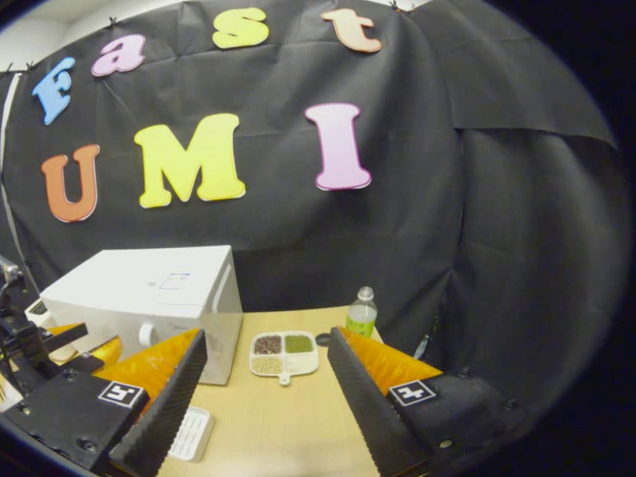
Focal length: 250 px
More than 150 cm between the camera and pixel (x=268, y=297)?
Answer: No
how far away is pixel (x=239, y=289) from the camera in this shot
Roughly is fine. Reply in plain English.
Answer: Roughly 79 cm from the viewpoint.
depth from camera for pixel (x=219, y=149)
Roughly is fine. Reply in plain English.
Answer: The depth is 67 cm.
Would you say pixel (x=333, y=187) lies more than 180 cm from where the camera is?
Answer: No
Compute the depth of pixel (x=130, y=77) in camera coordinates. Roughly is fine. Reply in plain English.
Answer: It's about 47 cm away.
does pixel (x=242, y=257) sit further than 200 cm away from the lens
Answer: No
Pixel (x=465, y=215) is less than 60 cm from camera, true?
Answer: No
